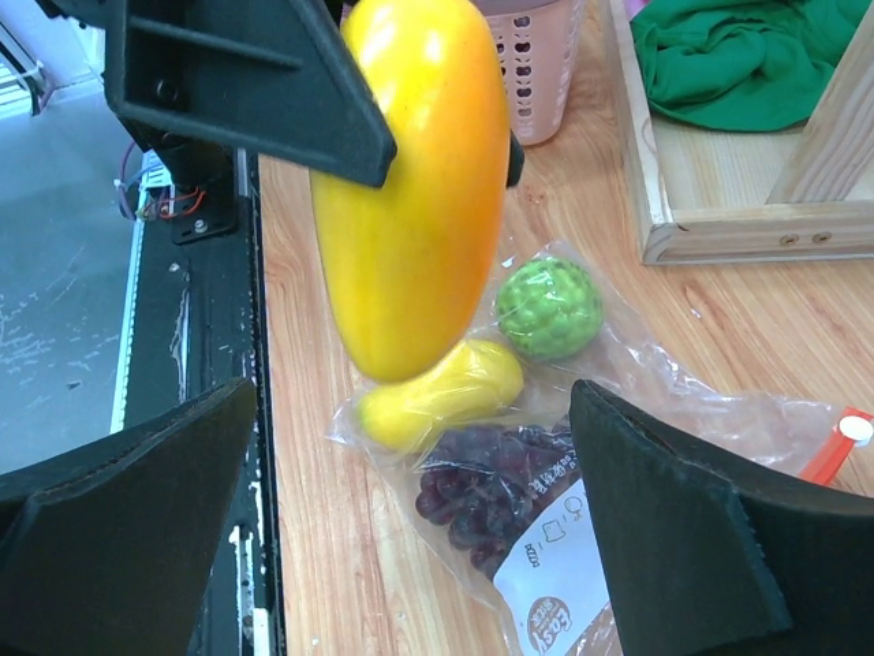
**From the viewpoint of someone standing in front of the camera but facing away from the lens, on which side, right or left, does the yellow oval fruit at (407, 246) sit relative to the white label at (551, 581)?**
Left.

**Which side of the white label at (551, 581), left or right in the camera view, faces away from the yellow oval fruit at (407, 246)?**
Right.

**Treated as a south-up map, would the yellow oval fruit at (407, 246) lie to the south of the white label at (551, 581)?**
Yes.

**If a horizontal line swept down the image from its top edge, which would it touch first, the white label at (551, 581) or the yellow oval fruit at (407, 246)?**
The yellow oval fruit.

